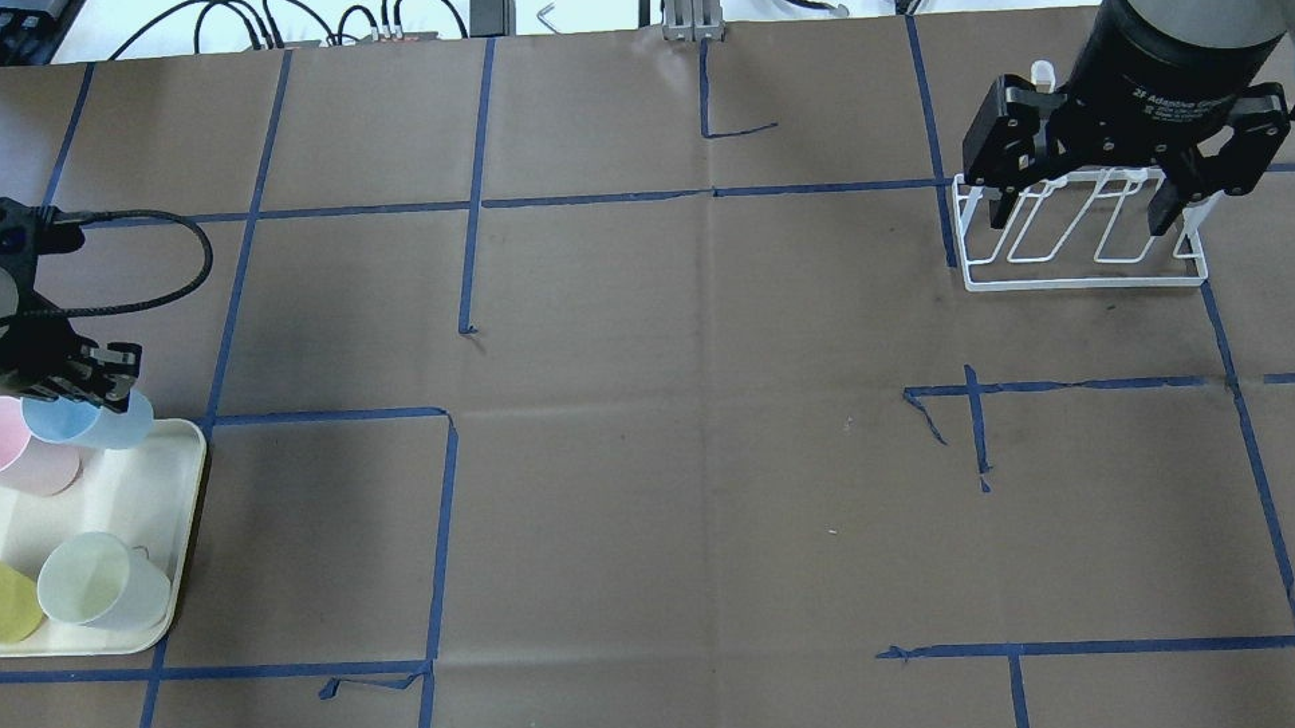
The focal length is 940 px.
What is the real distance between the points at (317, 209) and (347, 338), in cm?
16.3
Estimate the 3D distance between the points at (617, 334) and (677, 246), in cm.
11.7
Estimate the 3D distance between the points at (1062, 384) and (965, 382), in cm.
8.8
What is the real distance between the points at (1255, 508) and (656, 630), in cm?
53.1
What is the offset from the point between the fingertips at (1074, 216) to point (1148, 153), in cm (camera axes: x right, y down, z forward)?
0.2, -1.4, -8.6
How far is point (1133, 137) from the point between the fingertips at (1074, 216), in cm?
12.3
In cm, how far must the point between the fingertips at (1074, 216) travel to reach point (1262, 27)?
18.8
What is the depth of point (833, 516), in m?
0.832
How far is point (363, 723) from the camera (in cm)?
77.8
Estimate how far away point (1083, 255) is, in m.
0.923
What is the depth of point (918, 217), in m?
0.952
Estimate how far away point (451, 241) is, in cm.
97.9
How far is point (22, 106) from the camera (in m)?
1.097
